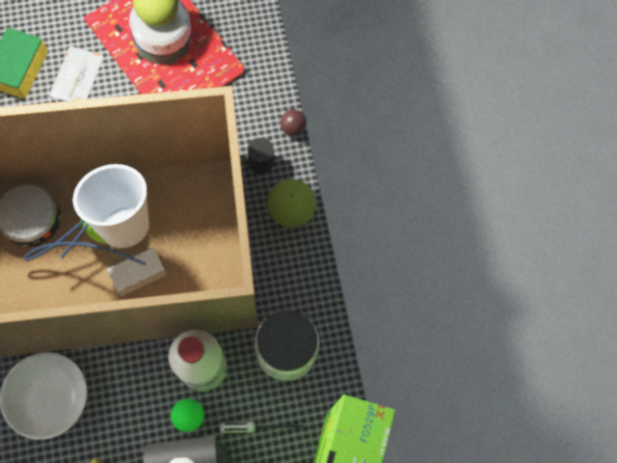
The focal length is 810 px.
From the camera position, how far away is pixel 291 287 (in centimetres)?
115.0

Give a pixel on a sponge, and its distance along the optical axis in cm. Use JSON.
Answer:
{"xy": [19, 61], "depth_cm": 119.0}

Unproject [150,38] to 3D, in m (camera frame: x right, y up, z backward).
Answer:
(-0.225, 0.276, -1.163)

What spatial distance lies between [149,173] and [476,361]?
3.263ft

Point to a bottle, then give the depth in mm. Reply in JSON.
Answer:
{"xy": [198, 360], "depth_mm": 945}

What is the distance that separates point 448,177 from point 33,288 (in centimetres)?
114.5

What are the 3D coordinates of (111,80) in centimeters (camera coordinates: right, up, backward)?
(-29.8, 22.8, -123.0)

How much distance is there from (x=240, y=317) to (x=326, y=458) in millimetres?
289

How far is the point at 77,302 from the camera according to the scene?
3.706 ft

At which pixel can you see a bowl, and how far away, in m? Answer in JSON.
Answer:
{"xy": [42, 395], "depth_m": 1.091}

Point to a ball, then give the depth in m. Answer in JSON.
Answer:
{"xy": [187, 415], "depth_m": 1.054}

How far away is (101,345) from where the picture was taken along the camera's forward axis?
111.7 centimetres

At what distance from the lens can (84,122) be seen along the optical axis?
1.02 meters

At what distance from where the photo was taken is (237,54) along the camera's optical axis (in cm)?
125.1

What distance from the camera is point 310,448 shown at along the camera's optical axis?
42.88 inches

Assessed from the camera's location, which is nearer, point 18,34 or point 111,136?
point 111,136

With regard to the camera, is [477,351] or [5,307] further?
[477,351]

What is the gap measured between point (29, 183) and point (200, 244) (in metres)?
0.26

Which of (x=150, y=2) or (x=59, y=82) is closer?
(x=150, y=2)

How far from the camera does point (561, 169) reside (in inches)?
79.16

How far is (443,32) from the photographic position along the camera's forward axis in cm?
210.7
